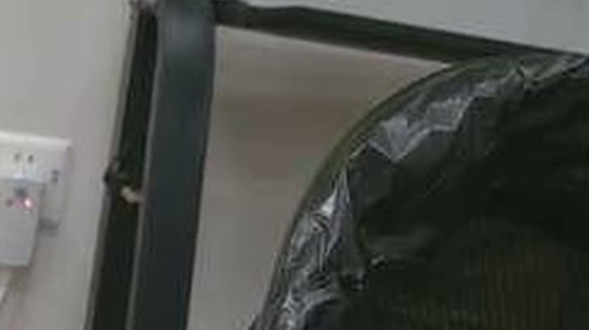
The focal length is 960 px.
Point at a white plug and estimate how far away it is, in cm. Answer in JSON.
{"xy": [15, 207], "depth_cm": 89.6}
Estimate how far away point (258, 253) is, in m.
0.991
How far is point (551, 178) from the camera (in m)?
0.274
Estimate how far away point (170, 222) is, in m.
0.674
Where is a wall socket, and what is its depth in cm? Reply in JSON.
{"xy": [6, 154], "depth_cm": 91.4}
